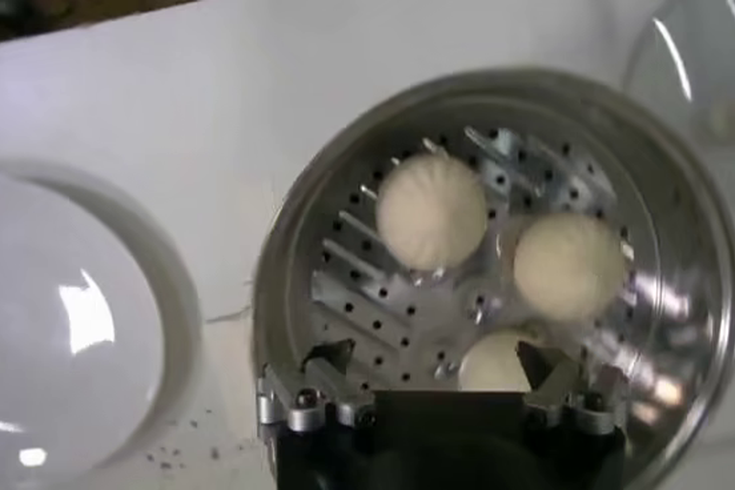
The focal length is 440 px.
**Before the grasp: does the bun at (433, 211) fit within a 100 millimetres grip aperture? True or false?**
true

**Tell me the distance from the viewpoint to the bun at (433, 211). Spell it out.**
two hundred seventy millimetres

